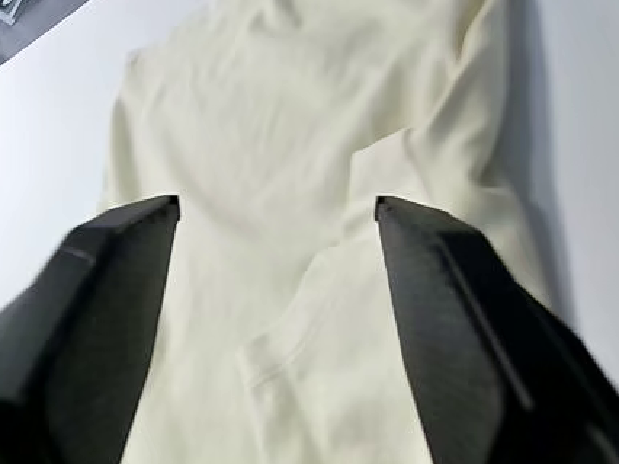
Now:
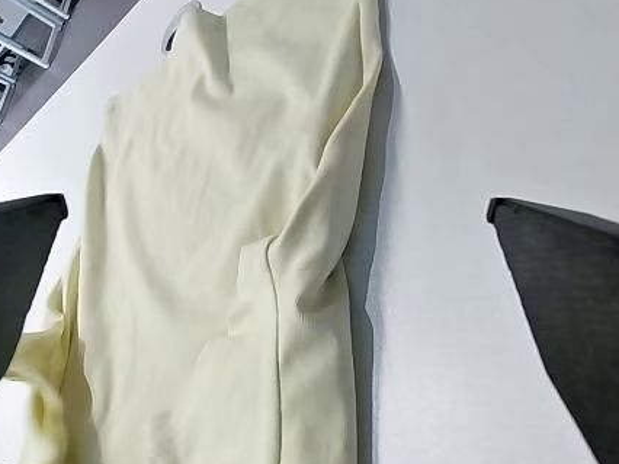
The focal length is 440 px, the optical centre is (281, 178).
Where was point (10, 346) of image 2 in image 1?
on the gripper
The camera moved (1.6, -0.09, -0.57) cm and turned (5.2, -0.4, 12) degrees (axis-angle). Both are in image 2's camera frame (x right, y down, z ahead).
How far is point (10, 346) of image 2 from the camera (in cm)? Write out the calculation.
Match in image 1: it moves with the camera, so can't triangulate
Depth by eye: about 7.9 cm
